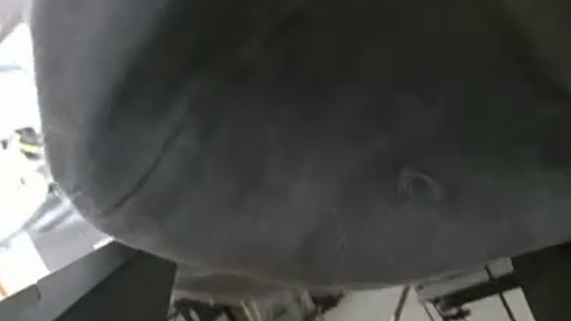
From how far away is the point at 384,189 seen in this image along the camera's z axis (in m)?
0.08

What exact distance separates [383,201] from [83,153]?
0.05 m

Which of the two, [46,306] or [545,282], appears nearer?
[46,306]

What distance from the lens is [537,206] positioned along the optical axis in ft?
0.28

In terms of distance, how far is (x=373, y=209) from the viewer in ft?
0.28

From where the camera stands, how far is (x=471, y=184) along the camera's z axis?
0.277ft

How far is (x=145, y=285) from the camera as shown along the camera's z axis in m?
0.09

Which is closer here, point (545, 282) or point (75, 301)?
point (75, 301)

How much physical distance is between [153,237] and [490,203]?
0.183 ft

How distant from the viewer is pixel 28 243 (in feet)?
15.86

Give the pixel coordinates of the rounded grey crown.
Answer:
(381, 92)

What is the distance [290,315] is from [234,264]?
5320mm

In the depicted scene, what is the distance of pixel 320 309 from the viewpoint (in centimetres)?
535.7

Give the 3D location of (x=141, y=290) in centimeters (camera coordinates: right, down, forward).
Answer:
(-2.6, 2.3, 9.1)

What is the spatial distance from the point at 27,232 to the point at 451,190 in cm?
540.9

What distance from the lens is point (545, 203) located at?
0.09 m

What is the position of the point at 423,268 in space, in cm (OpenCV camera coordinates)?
(2.3, 1.8, 8.5)
